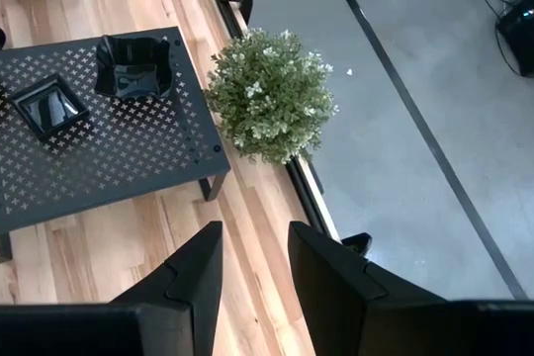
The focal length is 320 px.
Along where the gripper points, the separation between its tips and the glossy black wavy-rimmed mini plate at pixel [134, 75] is three hundred thirty-seven millimetres.
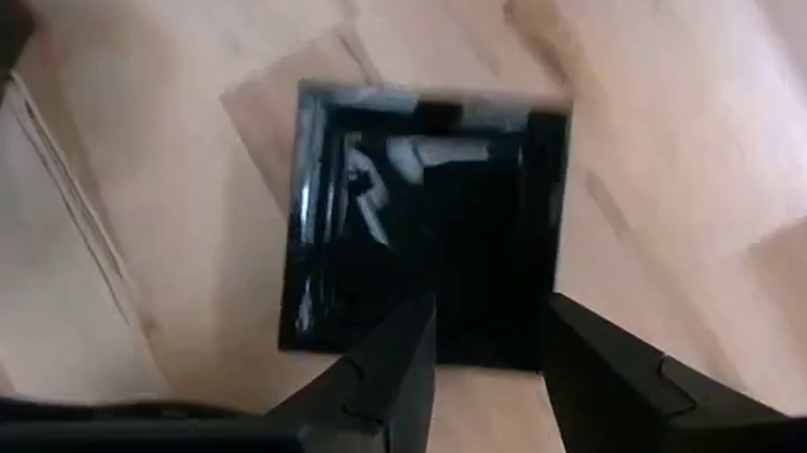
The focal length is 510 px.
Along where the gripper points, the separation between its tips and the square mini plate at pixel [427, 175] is thirty-one millimetres.
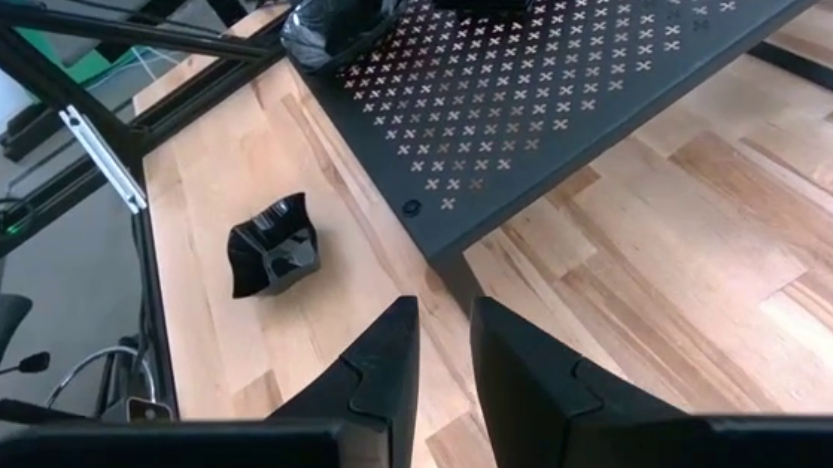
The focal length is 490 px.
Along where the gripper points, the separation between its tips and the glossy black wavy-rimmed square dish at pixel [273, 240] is three hundred seventeen millimetres.
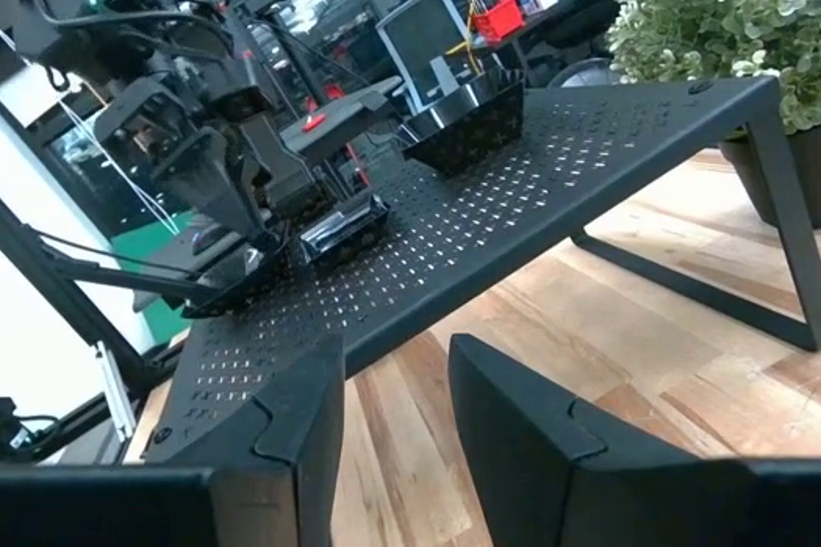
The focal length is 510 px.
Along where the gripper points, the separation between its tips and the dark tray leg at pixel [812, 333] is one hundred thirty-eight millimetres.
